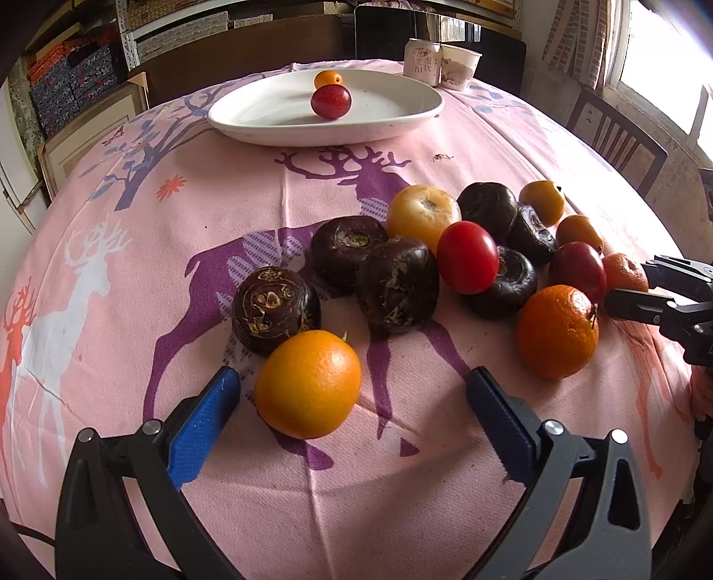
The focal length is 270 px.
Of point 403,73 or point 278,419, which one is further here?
point 403,73

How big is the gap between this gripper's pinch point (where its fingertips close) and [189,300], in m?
0.096

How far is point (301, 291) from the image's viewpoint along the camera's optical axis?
0.377ft

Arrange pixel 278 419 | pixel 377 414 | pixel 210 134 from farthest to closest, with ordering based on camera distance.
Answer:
pixel 210 134
pixel 377 414
pixel 278 419

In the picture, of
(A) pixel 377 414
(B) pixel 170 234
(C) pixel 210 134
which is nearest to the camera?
(A) pixel 377 414

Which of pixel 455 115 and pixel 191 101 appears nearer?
pixel 455 115

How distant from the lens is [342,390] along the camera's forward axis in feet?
0.285

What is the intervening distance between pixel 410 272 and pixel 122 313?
0.169m

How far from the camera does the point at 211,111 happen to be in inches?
8.34

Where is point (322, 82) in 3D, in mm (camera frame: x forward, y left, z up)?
(264, 37, 260)

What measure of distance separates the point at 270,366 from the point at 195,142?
287mm

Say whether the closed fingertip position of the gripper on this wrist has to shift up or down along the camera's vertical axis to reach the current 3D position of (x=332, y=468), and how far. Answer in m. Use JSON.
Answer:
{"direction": "down", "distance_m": 0.035}

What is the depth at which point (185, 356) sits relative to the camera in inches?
4.57

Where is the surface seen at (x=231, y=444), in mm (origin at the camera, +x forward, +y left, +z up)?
(96, 52, -64)

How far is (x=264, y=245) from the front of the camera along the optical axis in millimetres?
155

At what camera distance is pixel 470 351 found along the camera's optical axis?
0.121 metres

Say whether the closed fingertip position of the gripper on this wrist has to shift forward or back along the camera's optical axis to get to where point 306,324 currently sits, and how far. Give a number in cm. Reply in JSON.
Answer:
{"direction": "back", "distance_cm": 2.0}

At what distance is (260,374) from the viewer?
0.088 m

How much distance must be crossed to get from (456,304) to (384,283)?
53 mm

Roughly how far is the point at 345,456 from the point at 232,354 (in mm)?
69

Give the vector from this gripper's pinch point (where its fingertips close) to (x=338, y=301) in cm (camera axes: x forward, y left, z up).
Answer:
(0.4, 0.7, 3.1)

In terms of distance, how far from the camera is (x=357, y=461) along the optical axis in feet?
0.311

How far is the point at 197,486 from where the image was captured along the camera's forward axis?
3.26 inches

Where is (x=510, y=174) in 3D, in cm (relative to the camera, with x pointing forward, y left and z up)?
(21.1, -14.9, 11.3)

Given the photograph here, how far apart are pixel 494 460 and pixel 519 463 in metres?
0.038

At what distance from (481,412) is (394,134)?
0.695 ft
